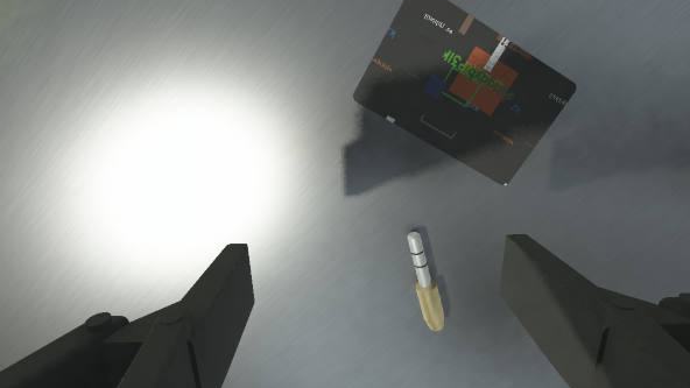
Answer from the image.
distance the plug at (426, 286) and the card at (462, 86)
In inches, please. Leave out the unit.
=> 3.8
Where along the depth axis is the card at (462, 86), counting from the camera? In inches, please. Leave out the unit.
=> 6.2
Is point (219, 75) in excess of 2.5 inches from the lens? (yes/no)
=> yes
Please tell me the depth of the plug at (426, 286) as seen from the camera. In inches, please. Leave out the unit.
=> 7.1
